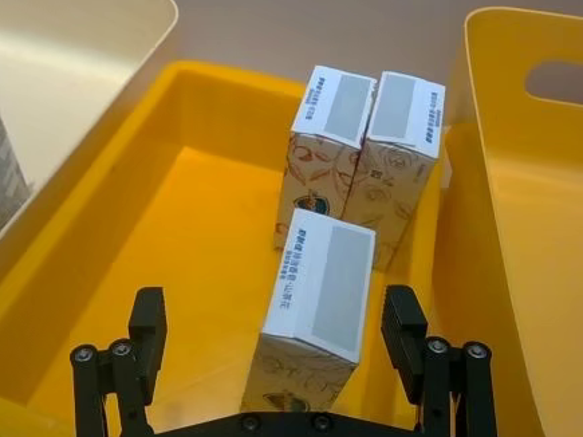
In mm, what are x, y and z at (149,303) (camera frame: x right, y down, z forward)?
(-44, 26, 160)

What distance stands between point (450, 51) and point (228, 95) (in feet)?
0.567

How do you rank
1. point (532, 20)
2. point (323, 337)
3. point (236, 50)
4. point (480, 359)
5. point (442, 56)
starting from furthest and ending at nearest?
point (236, 50) → point (442, 56) → point (532, 20) → point (323, 337) → point (480, 359)

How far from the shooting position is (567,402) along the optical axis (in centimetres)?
30.0

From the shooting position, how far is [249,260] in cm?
32.5

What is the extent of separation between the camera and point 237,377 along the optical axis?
0.913 ft

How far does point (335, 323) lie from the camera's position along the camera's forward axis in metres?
0.190

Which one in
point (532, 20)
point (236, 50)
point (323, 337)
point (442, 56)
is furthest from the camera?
point (236, 50)

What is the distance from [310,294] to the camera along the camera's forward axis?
19.5 cm

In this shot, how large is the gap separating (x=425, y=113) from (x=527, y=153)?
17.0 cm

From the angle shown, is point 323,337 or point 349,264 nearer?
point 323,337

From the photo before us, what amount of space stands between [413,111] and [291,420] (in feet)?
0.624

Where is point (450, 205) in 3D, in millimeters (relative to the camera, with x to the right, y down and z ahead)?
(81, -7, 279)

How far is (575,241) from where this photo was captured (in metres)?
0.374

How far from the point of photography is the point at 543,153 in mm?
404

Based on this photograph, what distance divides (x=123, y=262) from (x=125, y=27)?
212mm

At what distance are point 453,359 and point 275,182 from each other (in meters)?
0.232

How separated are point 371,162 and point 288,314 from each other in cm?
10.7

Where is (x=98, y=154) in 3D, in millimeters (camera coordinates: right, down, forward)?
(-105, -35, 278)

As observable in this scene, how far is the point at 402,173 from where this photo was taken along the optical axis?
10.48 inches

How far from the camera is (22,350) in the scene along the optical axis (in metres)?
0.229

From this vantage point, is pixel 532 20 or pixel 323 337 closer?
pixel 323 337

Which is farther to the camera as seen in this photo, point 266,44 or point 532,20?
point 266,44
